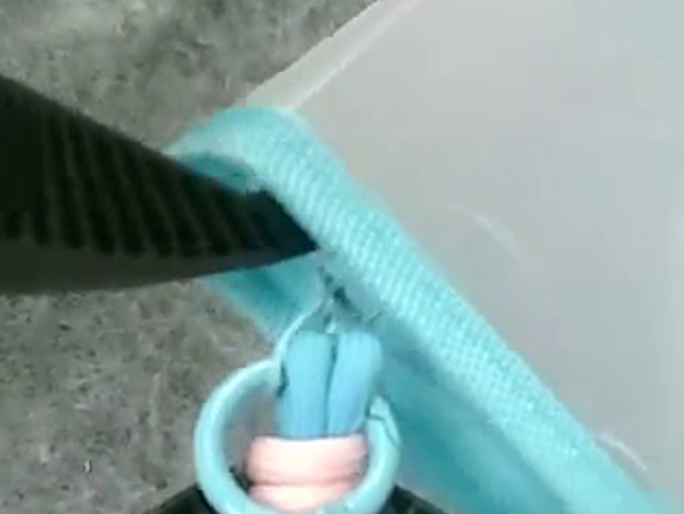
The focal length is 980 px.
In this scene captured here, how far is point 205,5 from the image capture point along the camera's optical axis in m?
0.24

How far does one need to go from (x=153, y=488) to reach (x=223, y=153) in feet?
0.39

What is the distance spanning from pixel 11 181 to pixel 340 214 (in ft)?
0.14

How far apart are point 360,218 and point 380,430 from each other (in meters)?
0.03

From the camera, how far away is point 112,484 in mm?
223

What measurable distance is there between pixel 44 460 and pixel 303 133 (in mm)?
126

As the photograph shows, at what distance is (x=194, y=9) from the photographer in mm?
243

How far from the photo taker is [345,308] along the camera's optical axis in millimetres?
138

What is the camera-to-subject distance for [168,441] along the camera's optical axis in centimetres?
22.6

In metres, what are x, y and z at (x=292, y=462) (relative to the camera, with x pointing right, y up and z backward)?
(-0.006, -0.024, -0.114)

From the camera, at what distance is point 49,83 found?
0.24 metres

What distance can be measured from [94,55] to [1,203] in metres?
0.14

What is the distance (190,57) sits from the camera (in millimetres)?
241

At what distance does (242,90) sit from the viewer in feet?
0.79

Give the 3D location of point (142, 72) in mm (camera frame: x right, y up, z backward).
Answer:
(-47, 43, -239)

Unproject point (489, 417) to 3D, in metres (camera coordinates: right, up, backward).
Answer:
(0.021, -0.023, -0.138)

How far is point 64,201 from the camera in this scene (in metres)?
0.11

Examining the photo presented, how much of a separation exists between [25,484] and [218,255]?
0.12 metres
